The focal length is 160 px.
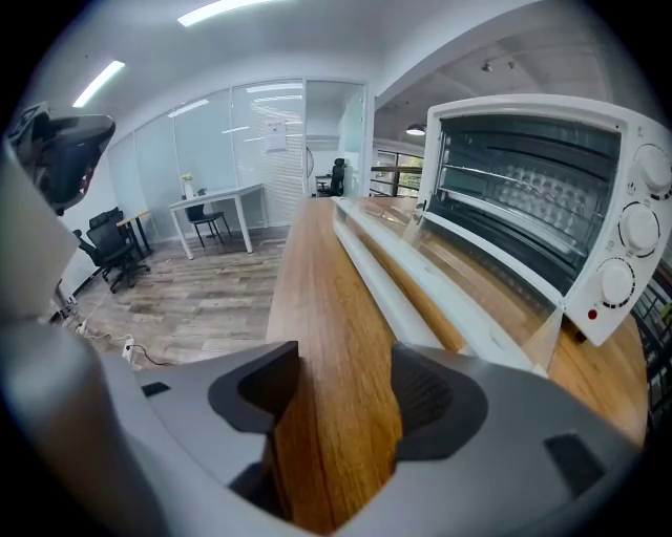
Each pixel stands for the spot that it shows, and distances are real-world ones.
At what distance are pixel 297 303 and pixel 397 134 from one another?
19.816ft

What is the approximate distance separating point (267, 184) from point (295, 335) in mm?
2783

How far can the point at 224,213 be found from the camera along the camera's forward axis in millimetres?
2318

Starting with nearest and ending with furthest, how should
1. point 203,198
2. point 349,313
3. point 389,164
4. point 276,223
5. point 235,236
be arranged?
1. point 349,313
2. point 203,198
3. point 235,236
4. point 276,223
5. point 389,164

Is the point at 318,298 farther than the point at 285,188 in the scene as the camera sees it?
No

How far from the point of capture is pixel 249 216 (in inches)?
96.23

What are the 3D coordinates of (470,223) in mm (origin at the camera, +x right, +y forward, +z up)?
(264, 262, 86)

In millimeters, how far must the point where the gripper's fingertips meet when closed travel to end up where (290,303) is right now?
65

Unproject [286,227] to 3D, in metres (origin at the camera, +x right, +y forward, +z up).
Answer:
(-0.936, 2.627, 0.685)

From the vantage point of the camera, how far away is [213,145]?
5.693 ft

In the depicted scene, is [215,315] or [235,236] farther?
[235,236]

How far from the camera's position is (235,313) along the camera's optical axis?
3.475 ft

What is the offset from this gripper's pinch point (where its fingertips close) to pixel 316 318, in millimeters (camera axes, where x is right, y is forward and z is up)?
(-14, 32, 6)

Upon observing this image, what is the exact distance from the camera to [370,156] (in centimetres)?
224.2

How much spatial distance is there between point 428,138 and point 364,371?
413mm

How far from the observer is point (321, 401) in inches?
3.22

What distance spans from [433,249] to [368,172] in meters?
2.633

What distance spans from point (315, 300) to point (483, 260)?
0.286 m

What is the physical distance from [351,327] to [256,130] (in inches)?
116.00

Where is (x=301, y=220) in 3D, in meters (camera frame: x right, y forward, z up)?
(-0.094, 0.374, 0.112)

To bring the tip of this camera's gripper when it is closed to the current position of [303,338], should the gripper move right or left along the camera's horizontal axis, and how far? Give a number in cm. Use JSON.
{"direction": "left", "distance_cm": 2.2}

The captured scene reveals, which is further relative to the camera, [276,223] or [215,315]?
[276,223]

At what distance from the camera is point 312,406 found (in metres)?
0.079

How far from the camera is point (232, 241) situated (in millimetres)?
2142

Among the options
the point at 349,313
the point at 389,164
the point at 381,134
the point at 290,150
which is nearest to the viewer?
the point at 349,313

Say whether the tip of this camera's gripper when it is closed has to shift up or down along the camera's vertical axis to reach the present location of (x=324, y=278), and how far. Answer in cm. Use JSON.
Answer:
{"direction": "up", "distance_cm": 3.9}

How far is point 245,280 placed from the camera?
138.7 centimetres
